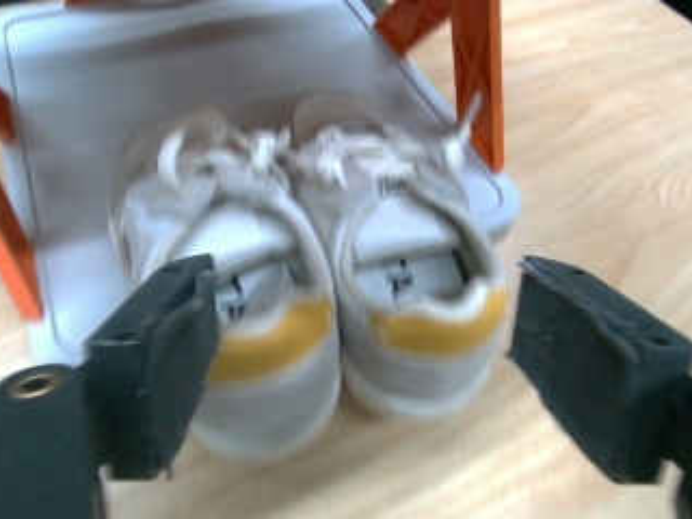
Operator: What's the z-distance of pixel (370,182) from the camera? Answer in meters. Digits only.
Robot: 0.176
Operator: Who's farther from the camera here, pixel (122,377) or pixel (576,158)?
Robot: pixel (576,158)
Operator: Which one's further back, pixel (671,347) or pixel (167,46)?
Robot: pixel (167,46)
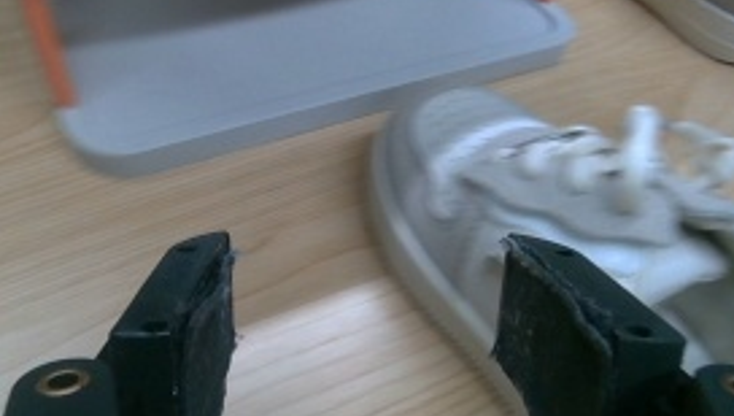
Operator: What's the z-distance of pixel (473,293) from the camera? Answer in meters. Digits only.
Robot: 0.178
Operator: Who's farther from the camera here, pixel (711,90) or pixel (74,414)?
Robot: pixel (711,90)
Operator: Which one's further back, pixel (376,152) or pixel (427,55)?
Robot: pixel (427,55)
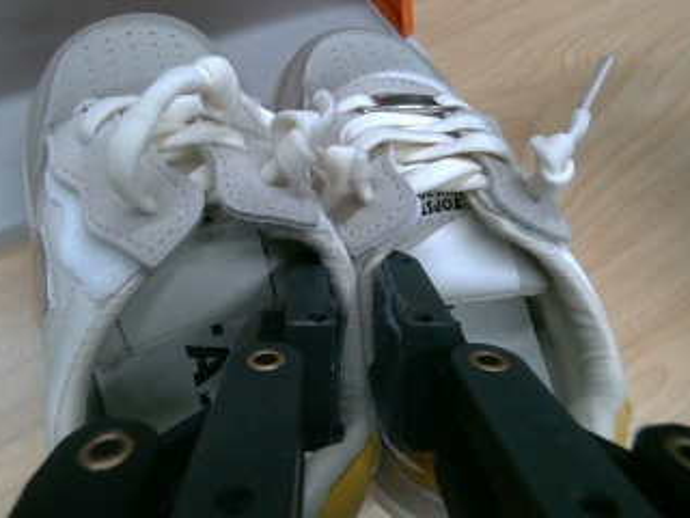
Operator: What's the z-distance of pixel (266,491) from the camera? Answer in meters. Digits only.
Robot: 0.048
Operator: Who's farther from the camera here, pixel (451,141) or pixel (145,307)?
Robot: pixel (451,141)
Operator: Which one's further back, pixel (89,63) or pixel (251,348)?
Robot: pixel (89,63)
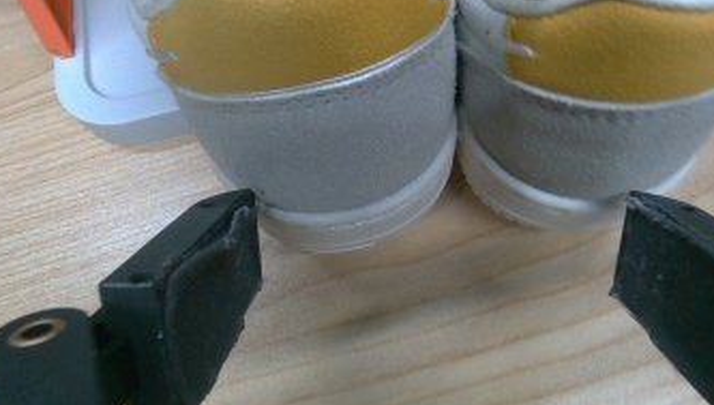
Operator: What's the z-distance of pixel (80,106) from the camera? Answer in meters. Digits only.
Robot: 0.147
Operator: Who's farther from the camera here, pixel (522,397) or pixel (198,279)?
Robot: pixel (522,397)
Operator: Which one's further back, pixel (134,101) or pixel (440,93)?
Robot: pixel (134,101)
